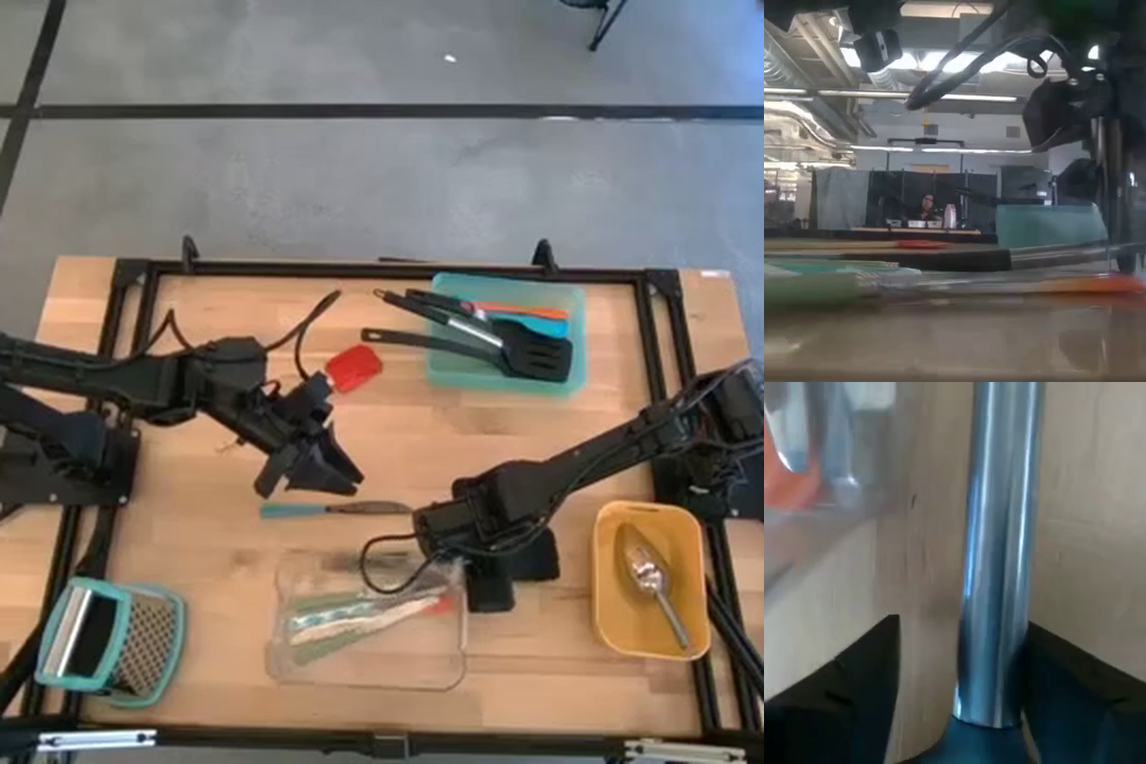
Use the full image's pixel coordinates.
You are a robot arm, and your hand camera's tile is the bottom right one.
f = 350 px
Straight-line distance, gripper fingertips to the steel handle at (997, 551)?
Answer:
0.036 m.
